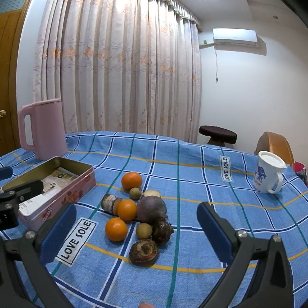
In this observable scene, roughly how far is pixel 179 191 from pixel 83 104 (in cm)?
108.0

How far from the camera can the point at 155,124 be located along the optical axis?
1.76 meters

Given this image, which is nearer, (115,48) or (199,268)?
(199,268)

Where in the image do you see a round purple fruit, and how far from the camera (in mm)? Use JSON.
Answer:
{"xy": [152, 208], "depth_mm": 210}

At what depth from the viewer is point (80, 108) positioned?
3.452 ft

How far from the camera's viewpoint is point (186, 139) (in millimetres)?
2466

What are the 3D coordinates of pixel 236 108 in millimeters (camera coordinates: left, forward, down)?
(-1455, 2130, -786)

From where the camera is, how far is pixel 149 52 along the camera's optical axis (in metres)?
1.33

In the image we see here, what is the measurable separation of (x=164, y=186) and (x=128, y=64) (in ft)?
4.41

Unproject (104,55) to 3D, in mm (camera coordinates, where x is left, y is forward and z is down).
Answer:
(410, 1039, -909)

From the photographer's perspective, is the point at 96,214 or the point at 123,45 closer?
the point at 96,214

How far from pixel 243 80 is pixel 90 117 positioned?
2406 millimetres

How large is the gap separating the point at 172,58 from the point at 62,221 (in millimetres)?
2103

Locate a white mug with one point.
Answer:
(269, 171)

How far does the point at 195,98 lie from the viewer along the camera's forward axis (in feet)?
7.61

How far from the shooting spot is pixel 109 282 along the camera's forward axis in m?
0.12

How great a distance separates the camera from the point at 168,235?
180mm

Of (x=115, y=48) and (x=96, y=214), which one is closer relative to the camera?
(x=96, y=214)

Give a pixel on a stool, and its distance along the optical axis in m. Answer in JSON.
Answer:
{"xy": [217, 134], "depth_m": 1.927}

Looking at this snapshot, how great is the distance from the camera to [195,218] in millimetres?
244
